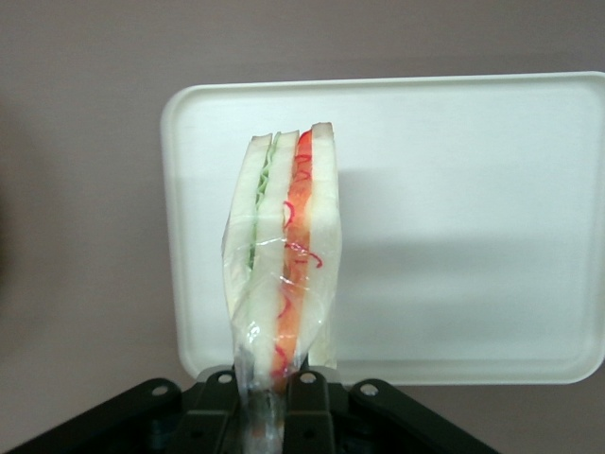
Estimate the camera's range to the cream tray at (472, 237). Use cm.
roughly 32.1cm

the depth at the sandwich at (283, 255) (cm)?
roughly 14.4cm

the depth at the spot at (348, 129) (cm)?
roughly 31.3cm

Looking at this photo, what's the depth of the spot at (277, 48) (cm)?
roughly 30.7cm

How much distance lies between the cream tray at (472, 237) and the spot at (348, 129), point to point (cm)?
roughly 14.4cm

